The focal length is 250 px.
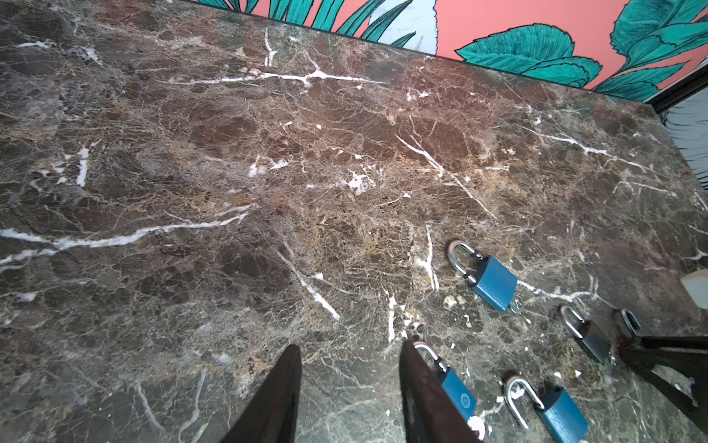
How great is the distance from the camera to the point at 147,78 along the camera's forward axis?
28.1 centimetres

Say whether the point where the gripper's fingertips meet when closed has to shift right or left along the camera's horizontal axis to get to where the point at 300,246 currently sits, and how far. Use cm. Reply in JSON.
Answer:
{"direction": "left", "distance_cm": 4.6}

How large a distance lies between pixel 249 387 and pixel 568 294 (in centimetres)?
37.4

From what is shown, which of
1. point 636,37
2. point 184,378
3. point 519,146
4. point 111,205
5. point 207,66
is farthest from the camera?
point 636,37

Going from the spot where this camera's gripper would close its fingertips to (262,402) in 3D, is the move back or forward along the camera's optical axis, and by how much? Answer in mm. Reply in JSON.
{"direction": "back", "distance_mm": 28}

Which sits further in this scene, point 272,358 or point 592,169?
point 592,169

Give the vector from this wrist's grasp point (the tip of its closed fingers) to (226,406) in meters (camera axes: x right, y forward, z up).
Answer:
(-0.092, 0.099, -0.089)

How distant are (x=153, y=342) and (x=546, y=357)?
383mm

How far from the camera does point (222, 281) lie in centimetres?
22.4

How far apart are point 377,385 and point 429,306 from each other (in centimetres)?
8.8

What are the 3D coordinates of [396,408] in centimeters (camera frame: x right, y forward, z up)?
(4.5, 22.0, -16.1)

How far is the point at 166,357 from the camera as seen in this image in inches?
7.67

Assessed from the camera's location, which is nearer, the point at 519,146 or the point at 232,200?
the point at 232,200

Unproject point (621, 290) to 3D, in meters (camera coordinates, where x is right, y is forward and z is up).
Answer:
(0.370, 0.333, -0.097)

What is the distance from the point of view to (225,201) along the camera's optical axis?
0.25 meters

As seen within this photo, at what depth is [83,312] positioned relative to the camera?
0.19 metres

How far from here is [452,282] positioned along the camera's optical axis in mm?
278

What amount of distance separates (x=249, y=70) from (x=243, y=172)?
0.464 feet

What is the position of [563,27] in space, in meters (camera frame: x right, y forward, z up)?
(0.387, 0.441, 0.308)

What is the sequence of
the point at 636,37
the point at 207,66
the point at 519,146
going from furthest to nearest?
the point at 636,37
the point at 519,146
the point at 207,66

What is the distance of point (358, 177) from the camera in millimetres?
300

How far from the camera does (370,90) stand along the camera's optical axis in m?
0.36

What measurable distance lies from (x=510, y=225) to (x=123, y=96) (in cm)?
47.9

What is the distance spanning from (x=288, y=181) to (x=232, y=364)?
0.17m

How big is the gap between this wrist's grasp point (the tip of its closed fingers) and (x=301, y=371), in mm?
18

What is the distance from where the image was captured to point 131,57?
285 mm

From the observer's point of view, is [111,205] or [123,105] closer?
[111,205]
